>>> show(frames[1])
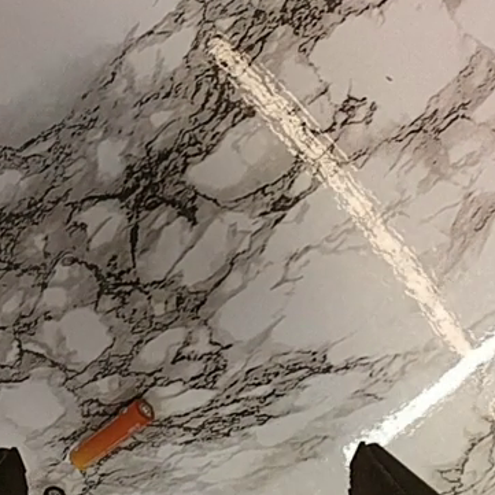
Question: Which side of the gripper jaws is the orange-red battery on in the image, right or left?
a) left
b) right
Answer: a) left

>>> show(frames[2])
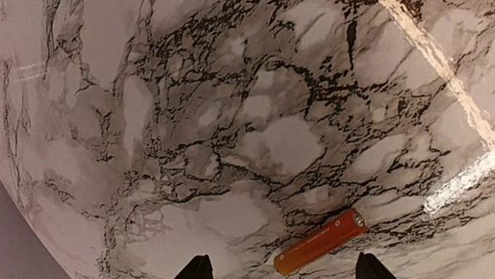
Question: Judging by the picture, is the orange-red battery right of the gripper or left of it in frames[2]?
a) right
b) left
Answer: a) right

